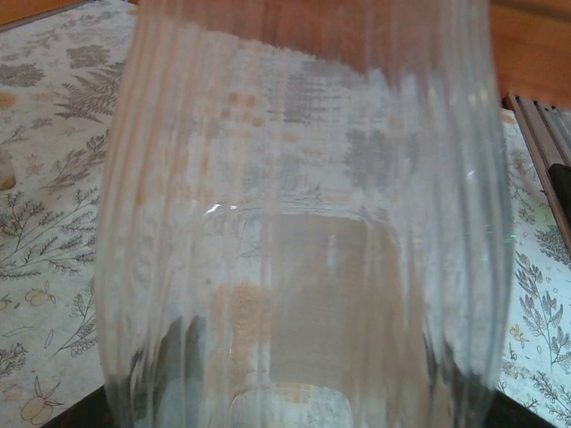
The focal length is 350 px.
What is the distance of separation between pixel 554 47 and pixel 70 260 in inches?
26.93

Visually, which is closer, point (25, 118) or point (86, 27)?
point (25, 118)

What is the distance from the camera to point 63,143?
1.051ft

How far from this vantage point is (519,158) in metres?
0.44

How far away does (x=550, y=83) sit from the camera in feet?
1.82

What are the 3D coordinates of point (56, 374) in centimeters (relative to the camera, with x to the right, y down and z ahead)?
(-12.5, 8.8, 18.9)

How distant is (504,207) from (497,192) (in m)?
0.02

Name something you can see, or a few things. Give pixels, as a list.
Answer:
- bottle (304, 269)

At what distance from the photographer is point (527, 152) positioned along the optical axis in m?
0.45

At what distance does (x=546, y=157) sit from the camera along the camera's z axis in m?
0.45

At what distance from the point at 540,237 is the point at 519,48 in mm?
361

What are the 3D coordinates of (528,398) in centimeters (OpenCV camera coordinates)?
(15.6, 11.8, 22.2)

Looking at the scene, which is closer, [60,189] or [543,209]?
[60,189]

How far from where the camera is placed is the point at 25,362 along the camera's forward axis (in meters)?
0.19

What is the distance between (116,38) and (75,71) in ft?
0.37

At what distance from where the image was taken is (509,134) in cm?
48.0

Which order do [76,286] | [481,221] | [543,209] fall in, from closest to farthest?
[76,286], [481,221], [543,209]

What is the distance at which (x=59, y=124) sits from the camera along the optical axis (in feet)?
1.11
